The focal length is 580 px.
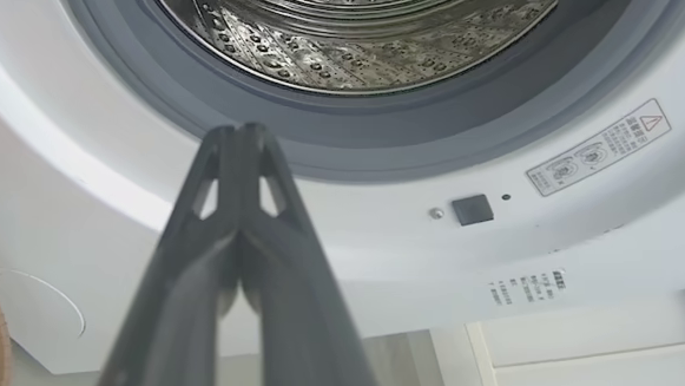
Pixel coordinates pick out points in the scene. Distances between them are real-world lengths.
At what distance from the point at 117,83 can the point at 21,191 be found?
0.402 ft

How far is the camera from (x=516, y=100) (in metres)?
0.362

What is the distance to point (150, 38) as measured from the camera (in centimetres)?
35.5

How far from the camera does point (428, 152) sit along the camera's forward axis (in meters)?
0.383

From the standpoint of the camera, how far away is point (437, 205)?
1.365ft

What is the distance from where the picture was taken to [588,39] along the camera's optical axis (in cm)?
33.5

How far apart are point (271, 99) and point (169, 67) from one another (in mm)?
85

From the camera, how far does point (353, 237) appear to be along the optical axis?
440mm

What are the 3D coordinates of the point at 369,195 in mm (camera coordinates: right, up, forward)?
(17, -1, 415)

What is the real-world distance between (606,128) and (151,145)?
0.285m

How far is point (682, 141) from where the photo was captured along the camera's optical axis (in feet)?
1.194

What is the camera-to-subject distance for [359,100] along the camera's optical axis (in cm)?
42.9

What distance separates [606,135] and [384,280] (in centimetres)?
17.3

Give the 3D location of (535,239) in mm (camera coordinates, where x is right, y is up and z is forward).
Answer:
(124, -28, 415)

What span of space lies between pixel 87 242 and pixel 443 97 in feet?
0.934

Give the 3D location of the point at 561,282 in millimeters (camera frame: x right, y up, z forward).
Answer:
(143, -58, 429)

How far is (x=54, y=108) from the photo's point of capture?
1.223ft

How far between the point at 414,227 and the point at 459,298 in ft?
0.205
